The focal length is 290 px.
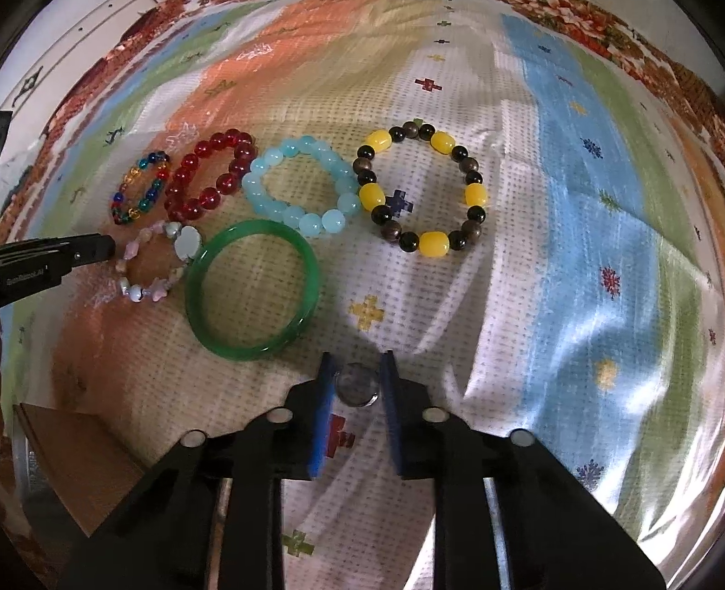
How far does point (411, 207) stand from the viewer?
139mm

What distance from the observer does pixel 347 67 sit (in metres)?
0.183

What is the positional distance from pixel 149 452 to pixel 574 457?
0.751ft

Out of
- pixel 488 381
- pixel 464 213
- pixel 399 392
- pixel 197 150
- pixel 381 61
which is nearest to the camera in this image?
pixel 399 392

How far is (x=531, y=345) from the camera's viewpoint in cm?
11.9

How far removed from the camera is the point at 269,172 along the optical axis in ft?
0.501

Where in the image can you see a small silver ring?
[356,385]

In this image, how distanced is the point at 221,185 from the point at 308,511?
178mm

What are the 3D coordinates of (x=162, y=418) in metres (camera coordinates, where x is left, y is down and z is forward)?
(0.106, 0.065, 0.114)

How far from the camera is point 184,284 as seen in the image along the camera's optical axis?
0.137 metres

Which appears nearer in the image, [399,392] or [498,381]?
[399,392]

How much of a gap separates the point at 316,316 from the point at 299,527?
101 mm

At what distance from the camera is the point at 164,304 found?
0.134 m

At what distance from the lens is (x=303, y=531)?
9.4 centimetres

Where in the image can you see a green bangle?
[252, 290]

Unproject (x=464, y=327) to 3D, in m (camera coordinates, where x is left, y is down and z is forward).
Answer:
(-0.045, 0.014, 0.121)

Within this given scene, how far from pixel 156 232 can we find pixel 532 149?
25.2cm

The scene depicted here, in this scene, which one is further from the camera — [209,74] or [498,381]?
[209,74]

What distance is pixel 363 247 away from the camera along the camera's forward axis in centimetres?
13.5
